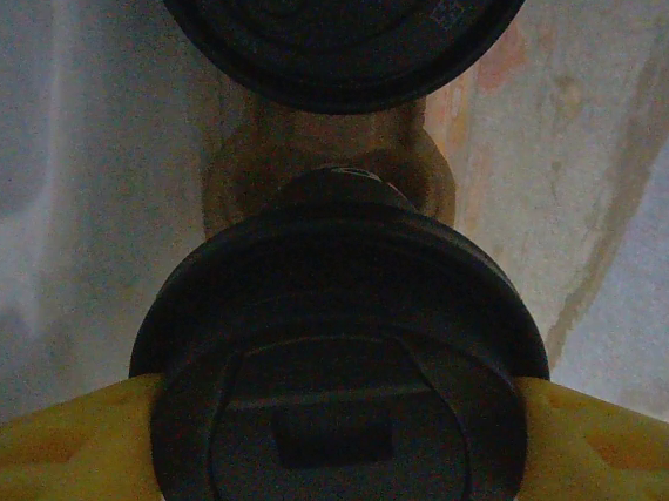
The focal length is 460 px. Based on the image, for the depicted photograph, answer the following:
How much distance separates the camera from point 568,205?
127 millimetres

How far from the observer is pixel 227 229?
8.6 centimetres

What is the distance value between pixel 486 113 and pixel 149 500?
6.00 inches

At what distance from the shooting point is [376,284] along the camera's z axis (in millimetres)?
76

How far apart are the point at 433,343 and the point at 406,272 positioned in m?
0.014

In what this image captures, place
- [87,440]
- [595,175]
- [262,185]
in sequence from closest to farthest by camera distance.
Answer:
1. [87,440]
2. [595,175]
3. [262,185]

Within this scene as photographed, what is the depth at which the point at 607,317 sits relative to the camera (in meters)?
0.115

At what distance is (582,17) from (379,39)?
0.061 meters

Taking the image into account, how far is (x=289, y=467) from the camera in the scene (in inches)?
3.15

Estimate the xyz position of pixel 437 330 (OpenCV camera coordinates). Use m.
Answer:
(0.016, 0.012, 0.072)

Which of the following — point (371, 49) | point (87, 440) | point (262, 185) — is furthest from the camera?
point (262, 185)

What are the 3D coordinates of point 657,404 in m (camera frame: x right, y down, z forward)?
(0.071, 0.034, 0.101)

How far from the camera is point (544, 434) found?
0.251ft

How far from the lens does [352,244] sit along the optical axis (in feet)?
0.266

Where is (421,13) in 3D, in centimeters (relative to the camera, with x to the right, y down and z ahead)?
(1.8, -4.9, 9.2)

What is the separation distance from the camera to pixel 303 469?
80mm

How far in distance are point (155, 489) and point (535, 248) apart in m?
0.121

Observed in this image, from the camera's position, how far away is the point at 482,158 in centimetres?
16.8

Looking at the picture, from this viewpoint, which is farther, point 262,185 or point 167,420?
point 262,185

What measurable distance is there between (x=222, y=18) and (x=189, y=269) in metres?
0.052

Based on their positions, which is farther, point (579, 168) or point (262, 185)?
point (262, 185)

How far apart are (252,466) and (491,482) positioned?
0.042 metres
